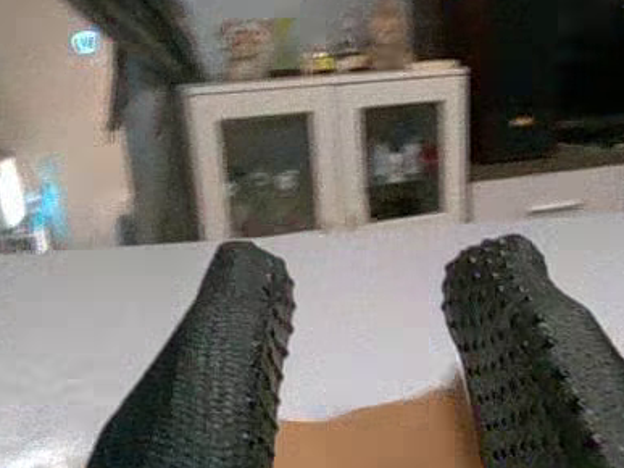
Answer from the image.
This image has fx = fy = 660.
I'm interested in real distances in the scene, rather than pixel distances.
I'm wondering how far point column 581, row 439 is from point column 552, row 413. 0.5 cm
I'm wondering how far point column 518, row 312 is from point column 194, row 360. 3.9 cm
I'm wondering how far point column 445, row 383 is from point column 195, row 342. 41.2 cm
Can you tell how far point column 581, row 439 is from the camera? 6.2 cm
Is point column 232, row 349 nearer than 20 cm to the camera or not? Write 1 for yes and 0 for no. 1
